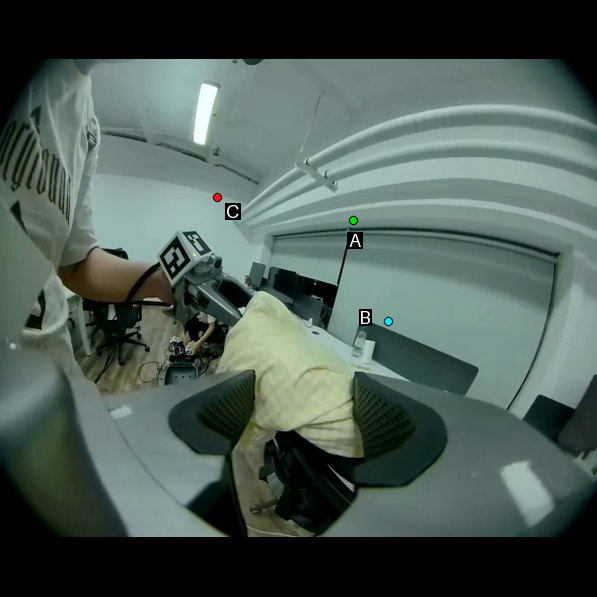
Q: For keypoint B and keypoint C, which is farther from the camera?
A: keypoint C
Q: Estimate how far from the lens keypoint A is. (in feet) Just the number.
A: 4
